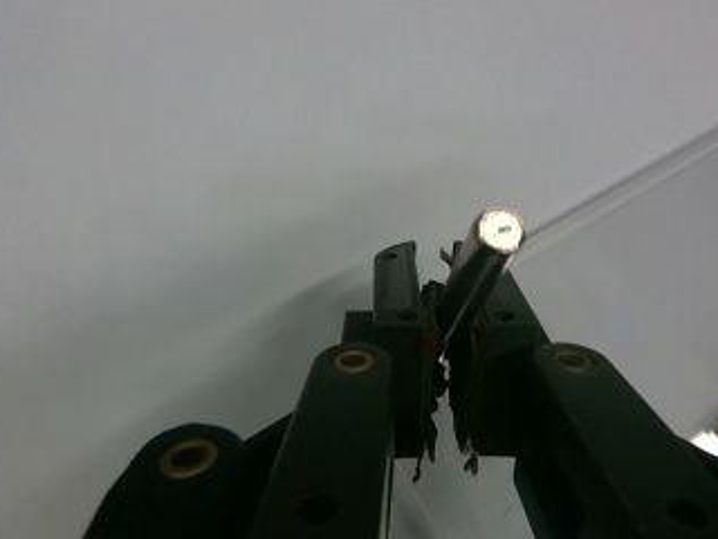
Q: How far is point 321,106 from where the picture was taken? [mm] A rough figure will do.
A: 155
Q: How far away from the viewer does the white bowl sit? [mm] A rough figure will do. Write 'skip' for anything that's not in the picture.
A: skip
Q: Where in the image do you see the metal rod, and how far from the camera (in mm)? Write 'skip' for anything that's not in the picture.
A: 483,268, 69 millimeters
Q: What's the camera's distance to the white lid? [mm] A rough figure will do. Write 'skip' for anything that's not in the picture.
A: skip
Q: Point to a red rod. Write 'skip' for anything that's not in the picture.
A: skip
